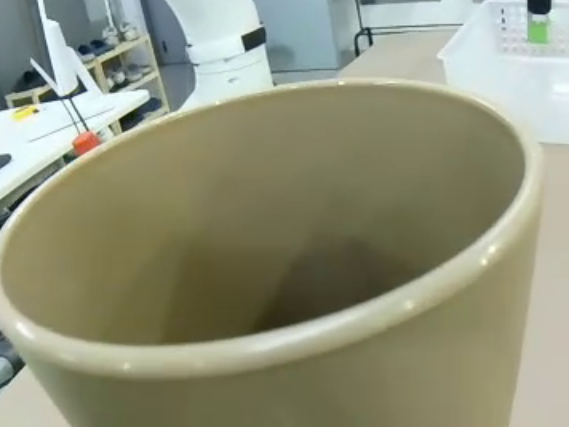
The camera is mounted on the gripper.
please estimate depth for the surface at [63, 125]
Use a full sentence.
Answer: From the lens, the surface at [63, 125] is about 109.1 centimeters away.
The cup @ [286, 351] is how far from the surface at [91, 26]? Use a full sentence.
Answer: Taking depth into account, the surface at [91, 26] and the cup @ [286, 351] are 352.4 centimeters apart.
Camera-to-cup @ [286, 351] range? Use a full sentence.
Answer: The camera sees the cup @ [286, 351] at a depth of 5.3 centimeters.
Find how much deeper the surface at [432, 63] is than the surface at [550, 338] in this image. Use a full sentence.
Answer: Compared with the surface at [550, 338], the surface at [432, 63] is farther from the lens by 44.0 centimeters.
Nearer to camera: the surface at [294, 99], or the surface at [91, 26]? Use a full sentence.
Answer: Measured from the camera, the closer of the surface at [294, 99] and the surface at [91, 26] is the surface at [294, 99].
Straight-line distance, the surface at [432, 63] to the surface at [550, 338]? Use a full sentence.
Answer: The real-world distance between the surface at [432, 63] and the surface at [550, 338] is approximately 50.7 centimeters.
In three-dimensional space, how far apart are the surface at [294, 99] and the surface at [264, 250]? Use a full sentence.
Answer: Between the surface at [294, 99] and the surface at [264, 250], the distance is 3.3 centimeters.
